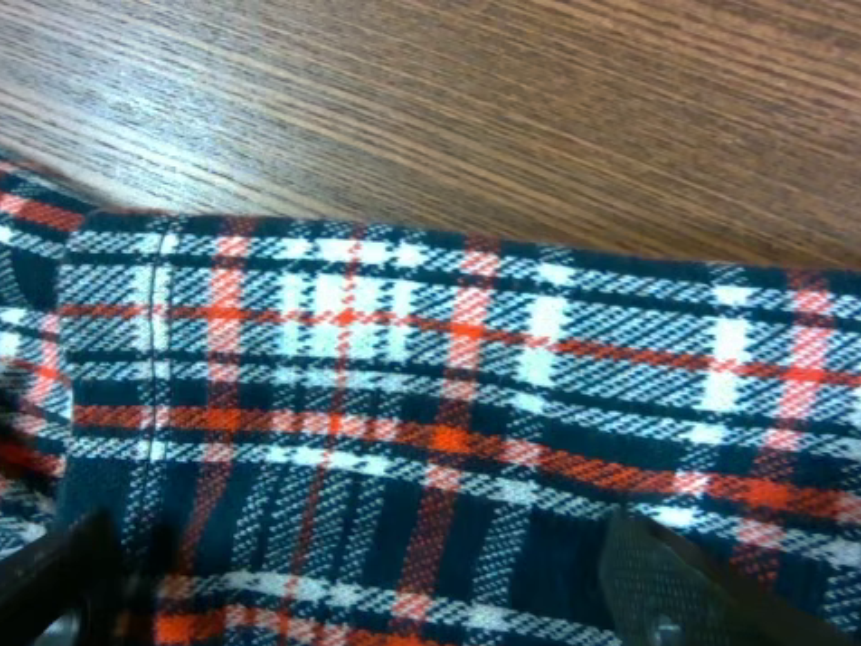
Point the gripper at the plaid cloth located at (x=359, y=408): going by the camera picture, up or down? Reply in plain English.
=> Needs to go up.
